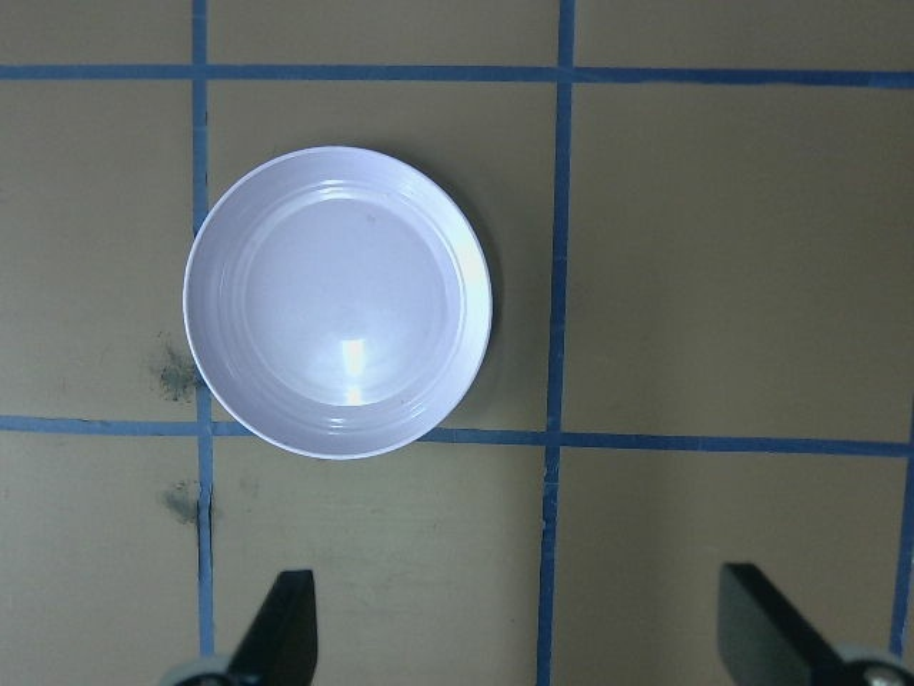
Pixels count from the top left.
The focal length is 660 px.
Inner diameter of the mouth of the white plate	7.5 inches
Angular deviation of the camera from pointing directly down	7°
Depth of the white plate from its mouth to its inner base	0.8 inches
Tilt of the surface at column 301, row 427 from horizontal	39°
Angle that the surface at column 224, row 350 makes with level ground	36°
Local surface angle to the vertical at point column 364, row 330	90°
